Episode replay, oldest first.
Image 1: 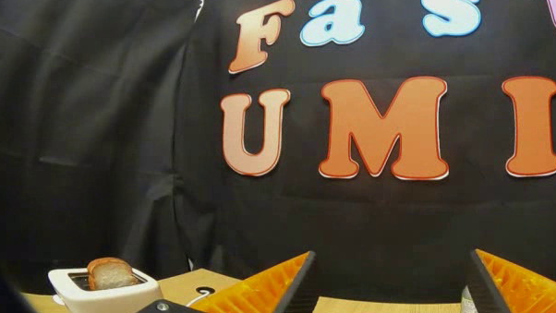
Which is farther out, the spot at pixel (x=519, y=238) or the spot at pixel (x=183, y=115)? The spot at pixel (x=183, y=115).
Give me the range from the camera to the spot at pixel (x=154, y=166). ~119.5 cm.
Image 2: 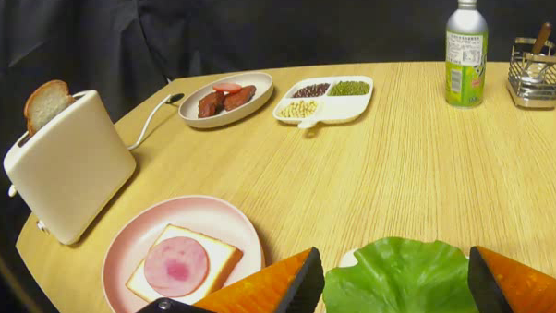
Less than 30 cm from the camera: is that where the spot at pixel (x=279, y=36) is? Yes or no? No.
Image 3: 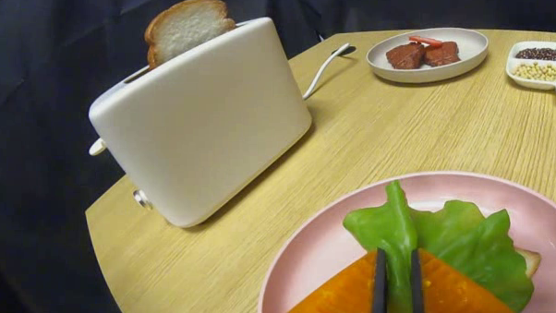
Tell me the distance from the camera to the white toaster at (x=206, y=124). ~28.0 cm.
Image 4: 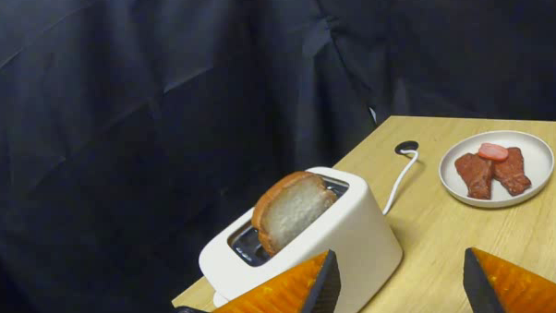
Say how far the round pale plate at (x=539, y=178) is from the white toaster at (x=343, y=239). ~32.5 cm.
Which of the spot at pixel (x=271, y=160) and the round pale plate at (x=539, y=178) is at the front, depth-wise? The round pale plate at (x=539, y=178).
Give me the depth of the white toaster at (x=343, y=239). ~29.0 cm.
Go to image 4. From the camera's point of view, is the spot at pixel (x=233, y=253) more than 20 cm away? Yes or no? Yes.
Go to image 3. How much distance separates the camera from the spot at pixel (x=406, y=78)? ~36.5 cm.
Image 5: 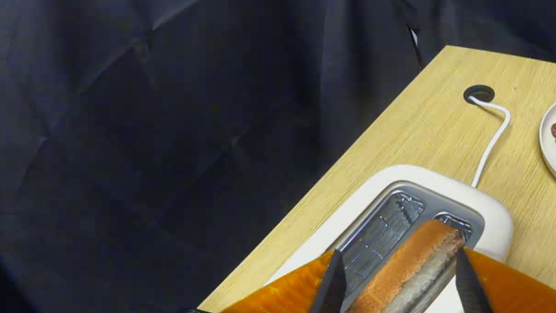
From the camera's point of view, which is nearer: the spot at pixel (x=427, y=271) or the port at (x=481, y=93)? The spot at pixel (x=427, y=271).
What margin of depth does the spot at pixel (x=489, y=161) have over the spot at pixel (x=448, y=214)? ~15.9 cm.
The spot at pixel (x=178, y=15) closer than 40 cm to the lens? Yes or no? No.
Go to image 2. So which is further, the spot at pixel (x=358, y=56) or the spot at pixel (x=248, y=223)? The spot at pixel (x=358, y=56).
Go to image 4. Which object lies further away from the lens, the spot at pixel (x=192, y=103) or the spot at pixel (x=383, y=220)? The spot at pixel (x=192, y=103).
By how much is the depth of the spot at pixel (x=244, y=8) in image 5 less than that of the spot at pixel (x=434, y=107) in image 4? 18.8 cm.
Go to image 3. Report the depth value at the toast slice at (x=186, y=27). ~25.6 cm.
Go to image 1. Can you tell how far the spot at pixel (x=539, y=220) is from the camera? ~53.0 cm.
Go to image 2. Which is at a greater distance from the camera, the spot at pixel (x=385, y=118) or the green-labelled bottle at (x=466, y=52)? The spot at pixel (x=385, y=118).
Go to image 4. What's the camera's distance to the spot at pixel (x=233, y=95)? ~92.8 cm.
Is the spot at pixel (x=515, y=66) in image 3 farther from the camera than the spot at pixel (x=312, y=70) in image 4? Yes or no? No.
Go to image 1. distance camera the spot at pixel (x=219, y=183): ~115.4 cm.
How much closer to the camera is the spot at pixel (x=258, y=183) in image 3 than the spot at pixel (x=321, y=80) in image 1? 60.8 cm.
